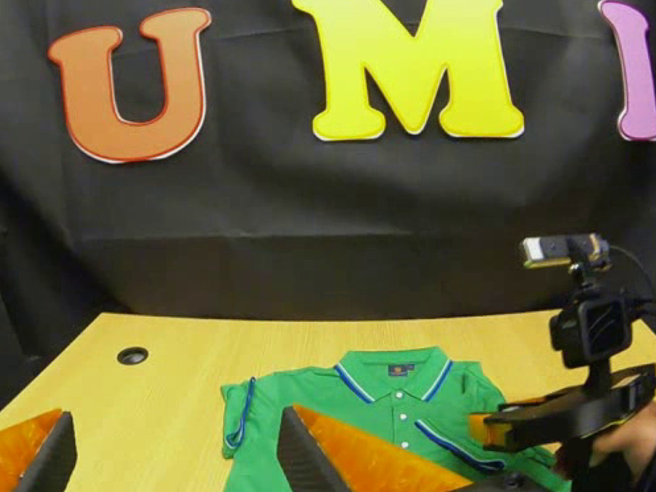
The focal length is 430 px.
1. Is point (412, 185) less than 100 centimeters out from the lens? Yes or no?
Yes
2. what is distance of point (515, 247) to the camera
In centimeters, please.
68.1
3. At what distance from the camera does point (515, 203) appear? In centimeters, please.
65.0
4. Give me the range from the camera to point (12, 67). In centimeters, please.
50.5
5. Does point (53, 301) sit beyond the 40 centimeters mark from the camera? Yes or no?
Yes
